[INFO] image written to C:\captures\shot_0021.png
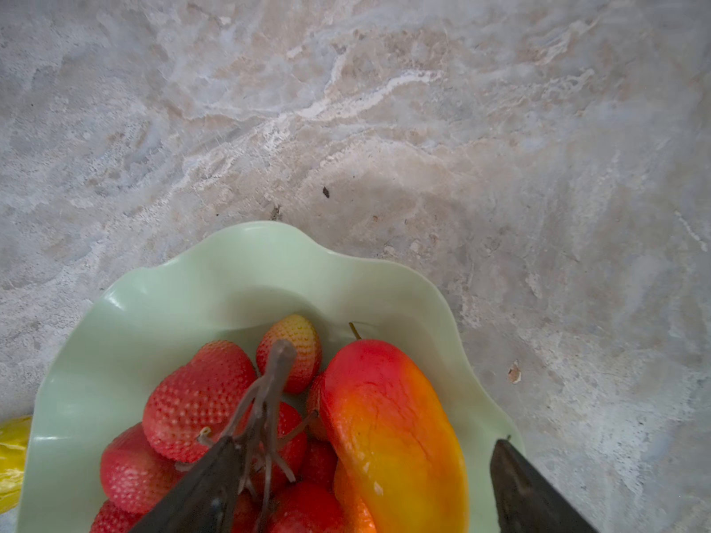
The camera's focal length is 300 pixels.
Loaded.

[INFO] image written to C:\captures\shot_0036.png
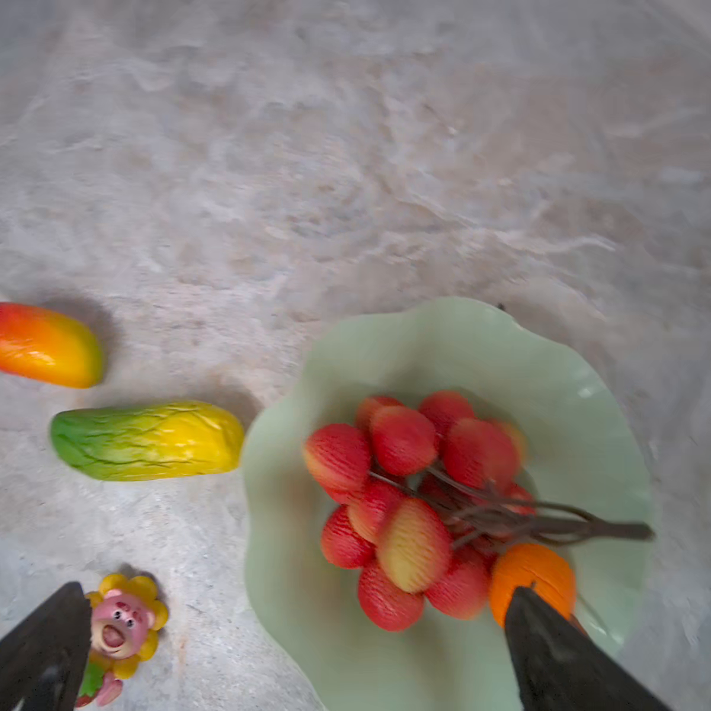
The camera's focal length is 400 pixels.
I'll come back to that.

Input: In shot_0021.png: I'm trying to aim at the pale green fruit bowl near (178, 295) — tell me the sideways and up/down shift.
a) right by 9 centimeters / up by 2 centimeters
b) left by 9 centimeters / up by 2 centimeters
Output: b)
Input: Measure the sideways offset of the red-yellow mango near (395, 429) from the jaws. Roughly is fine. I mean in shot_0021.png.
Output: right by 1 centimeter
